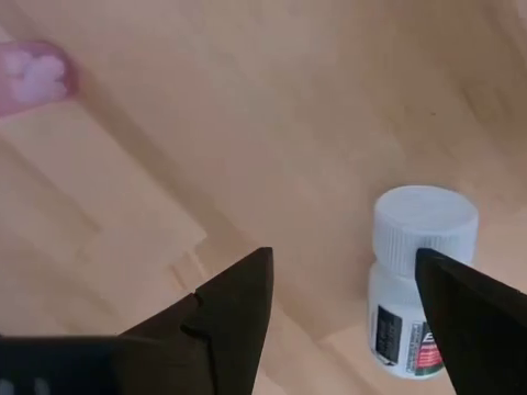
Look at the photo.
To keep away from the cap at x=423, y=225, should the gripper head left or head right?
left
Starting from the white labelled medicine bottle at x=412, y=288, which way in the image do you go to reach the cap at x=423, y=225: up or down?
up
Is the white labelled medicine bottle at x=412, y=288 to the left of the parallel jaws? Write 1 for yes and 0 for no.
0
